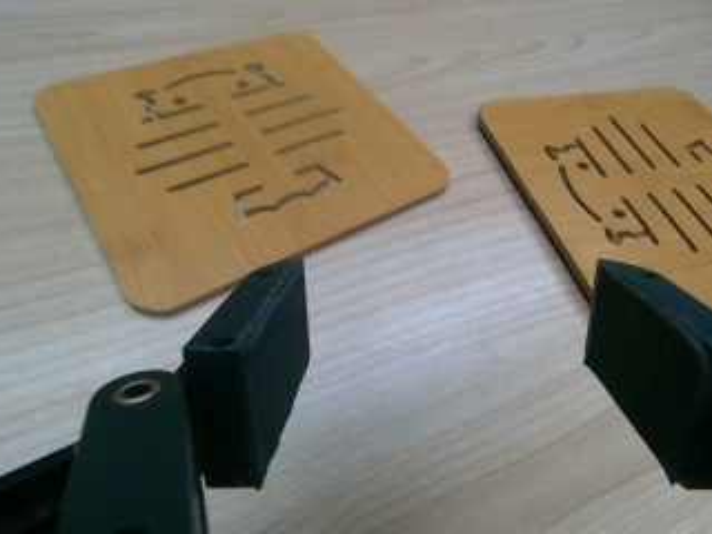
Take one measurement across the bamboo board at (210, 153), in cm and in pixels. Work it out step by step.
Physical span ~ 13.9 cm
Edges: (88, 208), (362, 86)
Span in the image = sqrt((362 - 88)**2 + (208 - 86)**2) = 300 px
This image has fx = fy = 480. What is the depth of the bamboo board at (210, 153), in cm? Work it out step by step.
Distance = focal length * physical span / span in the image = 480 * 13.9 / 300 = 22.2 cm
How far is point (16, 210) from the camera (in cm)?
17.8
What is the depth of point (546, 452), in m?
0.15
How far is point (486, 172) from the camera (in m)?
0.23
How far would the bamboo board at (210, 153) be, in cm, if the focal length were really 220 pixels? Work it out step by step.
Distance = focal length * physical span / span in the image = 220 * 13.9 / 300 = 10.2 cm
